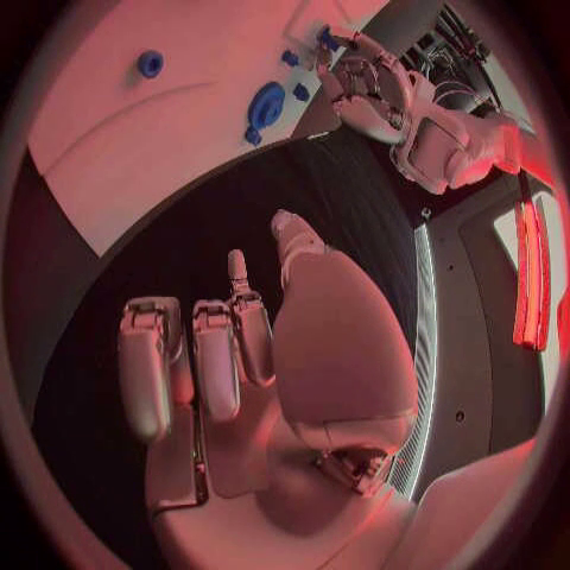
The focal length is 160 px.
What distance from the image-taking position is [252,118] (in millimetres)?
164

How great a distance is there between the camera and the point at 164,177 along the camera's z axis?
0.442ft

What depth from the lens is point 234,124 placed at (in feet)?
0.529

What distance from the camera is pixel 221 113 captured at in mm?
131

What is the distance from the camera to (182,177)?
0.160 metres

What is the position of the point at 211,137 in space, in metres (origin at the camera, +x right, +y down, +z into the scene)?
(-0.082, -0.142, 0.151)

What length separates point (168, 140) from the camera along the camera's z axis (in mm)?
104

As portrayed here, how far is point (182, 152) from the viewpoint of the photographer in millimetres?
131

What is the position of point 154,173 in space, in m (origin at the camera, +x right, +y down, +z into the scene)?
(-0.128, -0.091, 0.119)

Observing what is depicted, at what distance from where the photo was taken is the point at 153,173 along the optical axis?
11.7 cm

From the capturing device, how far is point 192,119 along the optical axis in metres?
0.109
